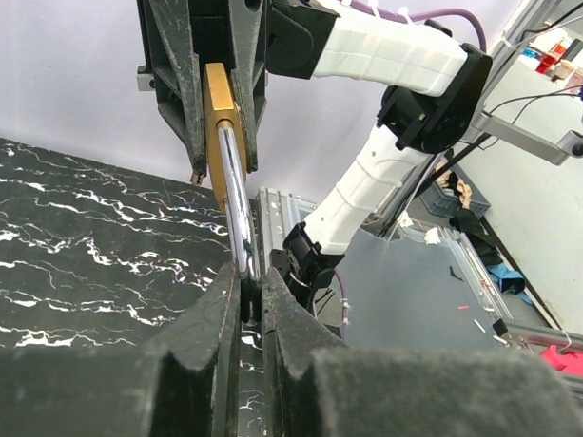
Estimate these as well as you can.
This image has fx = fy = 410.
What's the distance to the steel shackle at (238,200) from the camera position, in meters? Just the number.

0.141

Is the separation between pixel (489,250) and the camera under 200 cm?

No.

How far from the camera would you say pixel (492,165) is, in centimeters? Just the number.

301.2

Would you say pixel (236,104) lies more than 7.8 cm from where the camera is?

Yes.

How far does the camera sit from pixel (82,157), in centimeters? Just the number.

79.0

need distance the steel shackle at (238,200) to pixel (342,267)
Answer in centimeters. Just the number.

71.4

